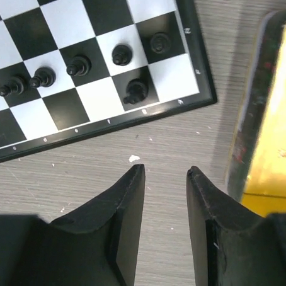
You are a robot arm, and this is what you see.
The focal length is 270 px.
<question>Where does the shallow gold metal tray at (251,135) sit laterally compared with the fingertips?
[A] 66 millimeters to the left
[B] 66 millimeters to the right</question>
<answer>[B]</answer>
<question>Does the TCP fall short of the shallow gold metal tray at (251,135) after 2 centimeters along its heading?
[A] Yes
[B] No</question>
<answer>[A]</answer>
